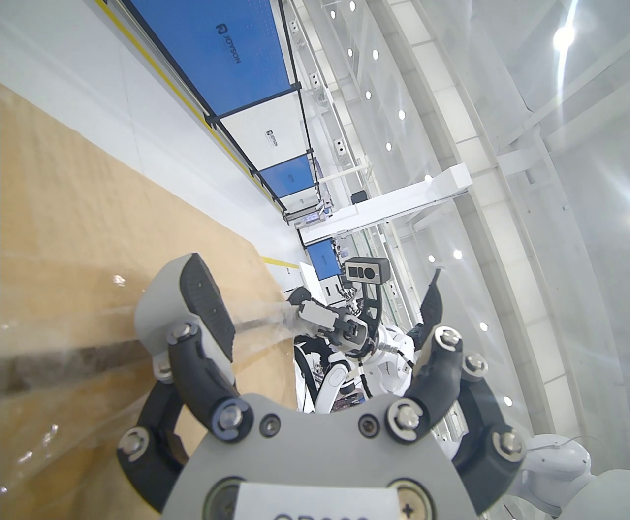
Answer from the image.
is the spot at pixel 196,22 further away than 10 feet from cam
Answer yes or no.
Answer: No
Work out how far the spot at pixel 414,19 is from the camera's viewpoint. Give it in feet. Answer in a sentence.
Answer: The distance between the lens and the spot at pixel 414,19 is 22.9 feet.
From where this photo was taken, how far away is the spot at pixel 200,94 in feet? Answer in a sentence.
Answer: The spot at pixel 200,94 sits 7.4 feet from the camera.
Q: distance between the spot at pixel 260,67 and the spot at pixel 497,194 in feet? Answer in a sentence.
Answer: The distance of the spot at pixel 260,67 from the spot at pixel 497,194 is about 25.1 feet.
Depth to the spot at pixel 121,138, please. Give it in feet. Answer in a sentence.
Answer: The picture puts the spot at pixel 121,138 at a depth of 3.9 feet.
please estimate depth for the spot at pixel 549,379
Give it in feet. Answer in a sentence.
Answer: Along the camera's viewing axis, the spot at pixel 549,379 is 20.6 feet out.
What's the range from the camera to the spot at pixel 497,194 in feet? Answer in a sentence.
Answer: The estimated depth of the spot at pixel 497,194 from the camera is 22.9 feet.
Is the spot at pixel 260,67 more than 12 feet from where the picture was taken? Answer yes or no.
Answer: No
